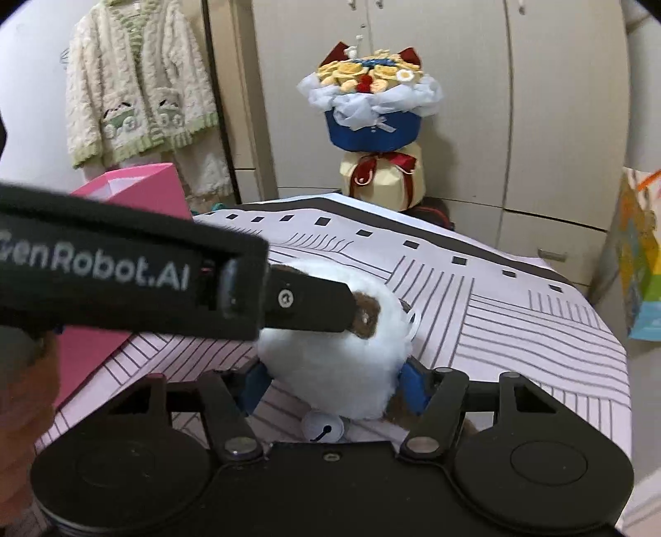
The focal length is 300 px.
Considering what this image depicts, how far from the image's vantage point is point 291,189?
3.187 ft

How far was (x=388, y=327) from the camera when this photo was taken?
0.130 m

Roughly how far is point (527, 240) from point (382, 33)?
27.04 inches

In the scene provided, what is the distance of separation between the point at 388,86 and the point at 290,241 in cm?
36.7

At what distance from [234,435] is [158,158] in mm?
1168

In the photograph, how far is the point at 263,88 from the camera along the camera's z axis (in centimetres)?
78.9

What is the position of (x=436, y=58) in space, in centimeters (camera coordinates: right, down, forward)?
(25.8, -56.2, 56.5)

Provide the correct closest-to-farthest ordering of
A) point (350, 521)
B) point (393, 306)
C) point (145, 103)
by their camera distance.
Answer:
point (350, 521) → point (393, 306) → point (145, 103)

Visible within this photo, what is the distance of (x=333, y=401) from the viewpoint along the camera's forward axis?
122 millimetres

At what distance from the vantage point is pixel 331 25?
599mm

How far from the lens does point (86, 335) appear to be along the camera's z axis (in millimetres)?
182

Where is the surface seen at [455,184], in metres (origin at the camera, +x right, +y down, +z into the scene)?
(0.336, -0.279, 0.748)

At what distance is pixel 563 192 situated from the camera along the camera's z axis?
612 millimetres

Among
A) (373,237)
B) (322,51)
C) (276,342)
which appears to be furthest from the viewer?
(322,51)

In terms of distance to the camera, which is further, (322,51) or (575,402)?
(322,51)

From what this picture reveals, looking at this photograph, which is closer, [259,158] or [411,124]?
[411,124]

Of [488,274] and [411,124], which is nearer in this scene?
[488,274]

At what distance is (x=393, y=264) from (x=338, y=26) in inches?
29.22

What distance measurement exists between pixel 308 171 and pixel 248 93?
16.85 inches

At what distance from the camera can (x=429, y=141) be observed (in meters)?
0.709

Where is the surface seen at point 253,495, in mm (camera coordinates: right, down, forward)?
(-13, 36, 44)

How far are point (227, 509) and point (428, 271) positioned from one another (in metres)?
0.264

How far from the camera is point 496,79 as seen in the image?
535 millimetres
